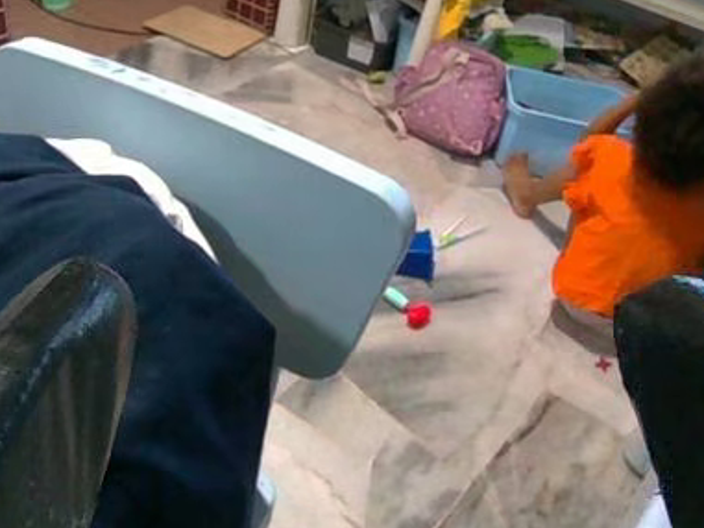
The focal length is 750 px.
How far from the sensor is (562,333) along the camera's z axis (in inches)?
47.98

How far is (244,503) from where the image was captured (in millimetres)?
354

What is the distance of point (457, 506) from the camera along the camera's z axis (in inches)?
38.07

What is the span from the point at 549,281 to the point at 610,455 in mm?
341

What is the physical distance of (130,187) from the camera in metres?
0.407

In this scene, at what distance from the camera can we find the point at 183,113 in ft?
1.602

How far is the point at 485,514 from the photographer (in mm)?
968

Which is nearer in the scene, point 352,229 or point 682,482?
point 682,482

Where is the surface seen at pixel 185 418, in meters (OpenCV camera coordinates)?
(-0.070, 0.066, 0.313)

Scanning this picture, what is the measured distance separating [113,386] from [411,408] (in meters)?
0.988

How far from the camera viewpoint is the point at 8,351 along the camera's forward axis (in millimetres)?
70

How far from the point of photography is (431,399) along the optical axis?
3.527 feet

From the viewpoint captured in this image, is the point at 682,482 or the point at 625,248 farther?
the point at 625,248

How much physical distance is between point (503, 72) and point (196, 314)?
1312 millimetres

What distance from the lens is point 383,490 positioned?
96.5 centimetres

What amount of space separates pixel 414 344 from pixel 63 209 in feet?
2.810

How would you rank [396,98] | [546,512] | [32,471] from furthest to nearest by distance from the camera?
[396,98] > [546,512] > [32,471]

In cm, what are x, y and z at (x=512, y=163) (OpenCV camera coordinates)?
(31.8, -19.8, 147.2)

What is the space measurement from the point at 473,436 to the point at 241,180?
2.219 ft

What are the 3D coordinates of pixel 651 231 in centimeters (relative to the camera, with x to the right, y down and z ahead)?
(44.9, -4.8, 112.8)

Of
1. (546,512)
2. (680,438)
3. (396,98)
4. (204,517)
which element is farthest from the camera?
(396,98)

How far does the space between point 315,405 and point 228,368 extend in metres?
0.716

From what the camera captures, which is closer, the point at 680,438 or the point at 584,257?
the point at 680,438
